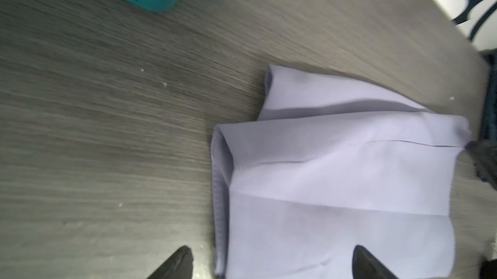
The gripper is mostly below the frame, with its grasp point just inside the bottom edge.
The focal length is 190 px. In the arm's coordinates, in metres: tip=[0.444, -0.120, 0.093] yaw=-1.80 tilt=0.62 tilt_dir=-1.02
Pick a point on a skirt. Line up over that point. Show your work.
Skirt: at (343, 194)
Where the gripper would land: (233, 219)
Offset right in the picture ≈ 0.109 m
Offset up in the picture ≈ 0.007 m
Picture right, in the arm's axes = (cos(yaw), sin(yaw)) = (cos(-1.80), sin(-1.80)) = (-0.227, -0.974)
Picture up, in the arm's axes = (-sin(yaw), cos(yaw)) = (0.974, -0.227)
Move = offset right × picture right + offset up × picture up = 0.109 × (-0.227, -0.974) + 0.007 × (0.974, -0.227) = (-0.018, -0.108) m
Goal = tip + move = (0.444, -0.120) + (-0.018, -0.108) = (0.426, -0.228) m
Length of the move = √((-0.018)² + (-0.108)²) = 0.109 m
Already lined up (within 0.02 m)? 0.109 ≥ 0.02, so no
